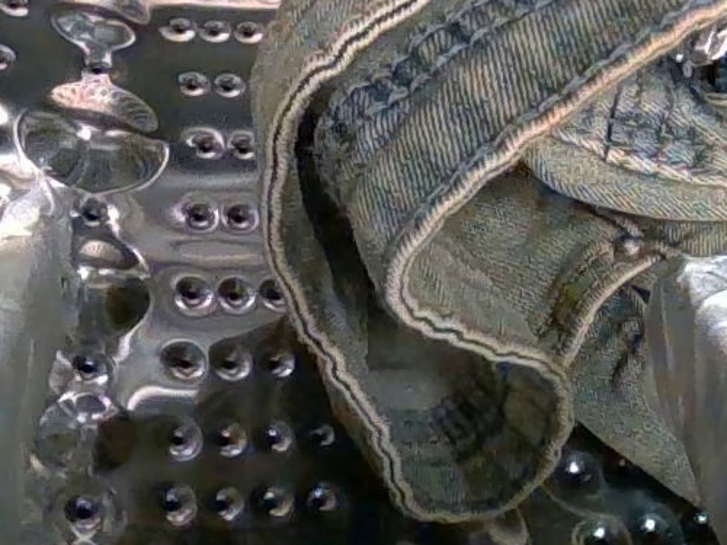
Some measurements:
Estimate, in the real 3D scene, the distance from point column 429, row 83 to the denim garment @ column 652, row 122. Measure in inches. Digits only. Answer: 3
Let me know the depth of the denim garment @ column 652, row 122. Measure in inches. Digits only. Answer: 8
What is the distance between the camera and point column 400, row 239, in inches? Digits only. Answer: 5
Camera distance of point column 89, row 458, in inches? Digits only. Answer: 8
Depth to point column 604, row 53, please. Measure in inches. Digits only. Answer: 5
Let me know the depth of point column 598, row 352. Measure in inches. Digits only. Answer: 8
